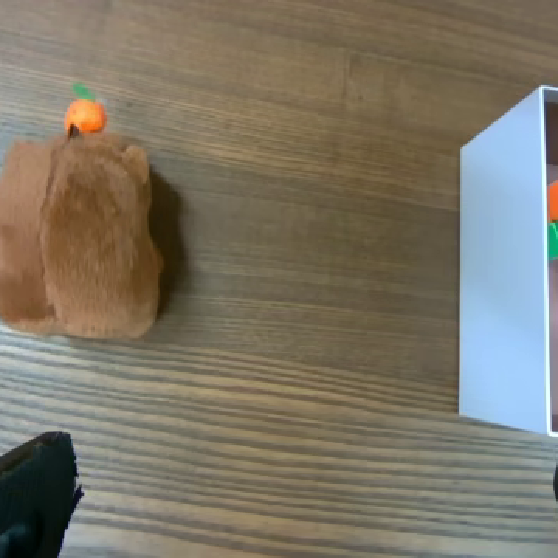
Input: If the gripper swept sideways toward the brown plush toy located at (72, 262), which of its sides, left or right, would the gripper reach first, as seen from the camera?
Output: right
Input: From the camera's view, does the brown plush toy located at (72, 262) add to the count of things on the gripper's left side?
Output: yes
